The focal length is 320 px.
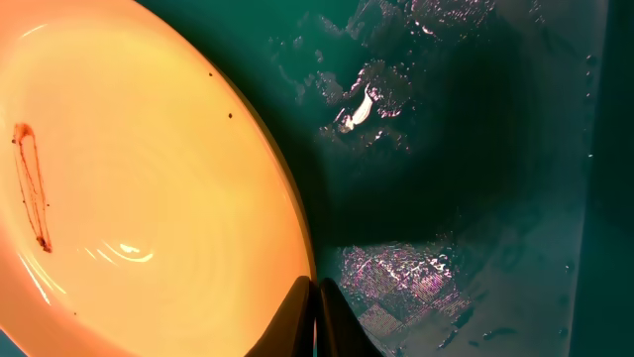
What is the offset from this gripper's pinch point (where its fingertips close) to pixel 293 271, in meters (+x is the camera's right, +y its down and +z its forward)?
(-0.007, -0.002, 0.017)

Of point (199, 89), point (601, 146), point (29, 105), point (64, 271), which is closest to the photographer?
point (601, 146)

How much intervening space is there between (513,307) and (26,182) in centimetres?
19.7

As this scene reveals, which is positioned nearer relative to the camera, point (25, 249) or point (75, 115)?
point (75, 115)

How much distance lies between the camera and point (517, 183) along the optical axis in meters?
0.089

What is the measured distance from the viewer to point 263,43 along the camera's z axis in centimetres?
9.8

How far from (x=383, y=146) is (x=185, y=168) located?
0.223 ft

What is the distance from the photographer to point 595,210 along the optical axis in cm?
8.5

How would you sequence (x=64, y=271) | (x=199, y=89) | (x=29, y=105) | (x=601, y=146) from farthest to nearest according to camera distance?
(x=64, y=271) > (x=29, y=105) > (x=199, y=89) > (x=601, y=146)

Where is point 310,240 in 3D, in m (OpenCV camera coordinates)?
(-0.001, 0.022, 0.112)

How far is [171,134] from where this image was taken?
0.110m

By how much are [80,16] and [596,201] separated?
0.165 m

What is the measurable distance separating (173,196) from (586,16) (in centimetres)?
13.0

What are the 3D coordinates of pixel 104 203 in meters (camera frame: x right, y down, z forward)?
(-0.085, 0.011, 0.129)

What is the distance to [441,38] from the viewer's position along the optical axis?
0.084 m

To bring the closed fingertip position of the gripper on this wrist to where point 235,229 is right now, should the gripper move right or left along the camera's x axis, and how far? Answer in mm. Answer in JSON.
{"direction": "left", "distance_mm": 28}

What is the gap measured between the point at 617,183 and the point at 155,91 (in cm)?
13.7

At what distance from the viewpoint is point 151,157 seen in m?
0.115

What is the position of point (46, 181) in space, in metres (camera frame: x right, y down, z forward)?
(-0.114, 0.002, 0.136)

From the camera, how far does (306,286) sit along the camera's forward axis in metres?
0.085

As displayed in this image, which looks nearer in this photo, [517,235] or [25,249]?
[517,235]

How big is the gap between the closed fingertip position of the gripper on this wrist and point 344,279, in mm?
24

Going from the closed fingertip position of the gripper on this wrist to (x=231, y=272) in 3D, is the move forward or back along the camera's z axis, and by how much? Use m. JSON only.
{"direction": "forward", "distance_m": 0.026}

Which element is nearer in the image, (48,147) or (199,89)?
(199,89)

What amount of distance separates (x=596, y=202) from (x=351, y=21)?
0.082m

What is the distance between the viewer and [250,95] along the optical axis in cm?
10.5

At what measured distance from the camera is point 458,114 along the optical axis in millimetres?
88
